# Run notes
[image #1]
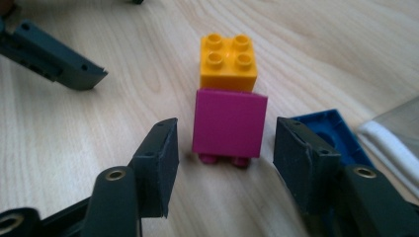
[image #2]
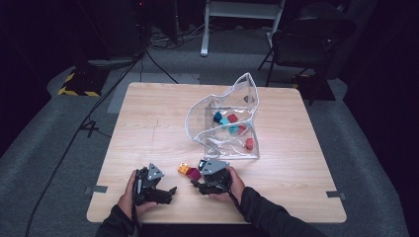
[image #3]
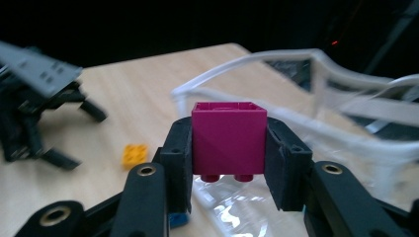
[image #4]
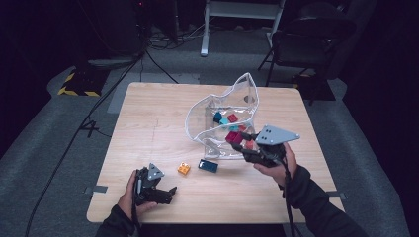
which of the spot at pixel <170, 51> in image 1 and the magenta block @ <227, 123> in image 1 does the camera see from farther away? the spot at pixel <170, 51> in image 1
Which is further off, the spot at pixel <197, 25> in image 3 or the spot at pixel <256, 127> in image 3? the spot at pixel <197, 25> in image 3
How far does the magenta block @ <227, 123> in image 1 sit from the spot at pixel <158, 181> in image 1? 5 centimetres
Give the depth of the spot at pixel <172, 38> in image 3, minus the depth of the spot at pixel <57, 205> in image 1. 133 centimetres
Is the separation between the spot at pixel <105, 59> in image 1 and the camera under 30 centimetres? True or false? true
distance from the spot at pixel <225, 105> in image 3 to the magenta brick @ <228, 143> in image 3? 3 centimetres
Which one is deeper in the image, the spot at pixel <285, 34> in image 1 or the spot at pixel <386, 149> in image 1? the spot at pixel <285, 34> in image 1
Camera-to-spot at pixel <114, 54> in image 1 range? 15 centimetres
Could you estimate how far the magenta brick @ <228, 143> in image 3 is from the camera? 9 centimetres
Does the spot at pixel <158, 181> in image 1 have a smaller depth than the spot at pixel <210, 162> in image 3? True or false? true
